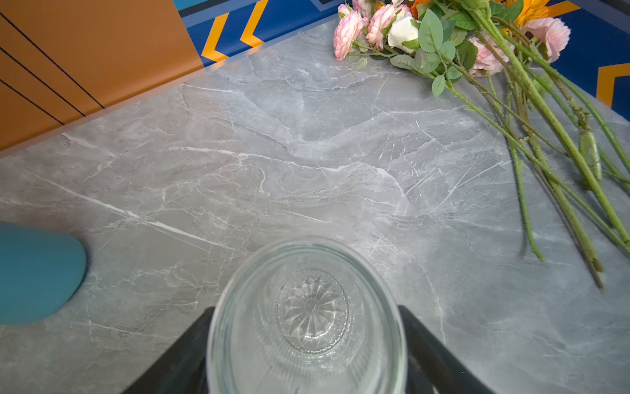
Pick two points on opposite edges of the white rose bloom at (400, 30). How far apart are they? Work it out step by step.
Actual span ≈ 4.5 cm
Edges: (390, 27), (418, 36)
Span in pixels = √((418 - 390)² + (36 - 27)²) = 29 px
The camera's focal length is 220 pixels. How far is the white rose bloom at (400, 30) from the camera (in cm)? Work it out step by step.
Depth = focal length × actual span / span in pixels = 220 × 4.5 / 29 = 34.1 cm
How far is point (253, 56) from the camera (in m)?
0.436
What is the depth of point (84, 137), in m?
0.373
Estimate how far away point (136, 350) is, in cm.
24.9
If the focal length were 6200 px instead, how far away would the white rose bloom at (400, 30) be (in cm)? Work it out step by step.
Depth = focal length × actual span / span in pixels = 6200 × 4.5 / 29 = 962.1 cm
